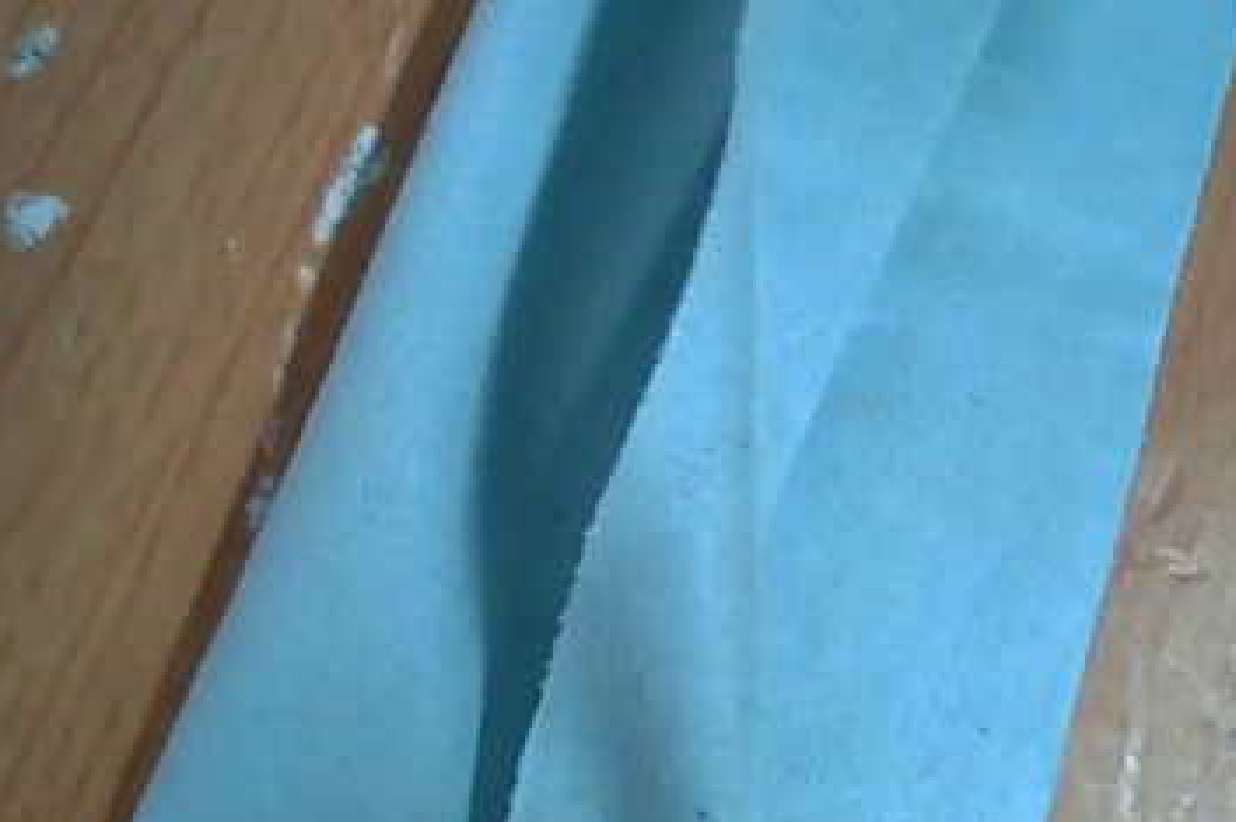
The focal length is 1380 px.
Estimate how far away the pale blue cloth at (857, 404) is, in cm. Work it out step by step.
True span ~ 6.3 cm
Endpoints: (396, 209), (1118, 515)
Span in the image = sqrt((1118 - 396)**2 + (515 - 209)**2) = 784 px
Depth = focal length * true span / span in the image = 1380 * 6.3 / 784 = 11.1 cm
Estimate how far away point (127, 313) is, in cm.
10.6
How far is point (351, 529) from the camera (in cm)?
10.3
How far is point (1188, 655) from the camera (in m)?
0.11
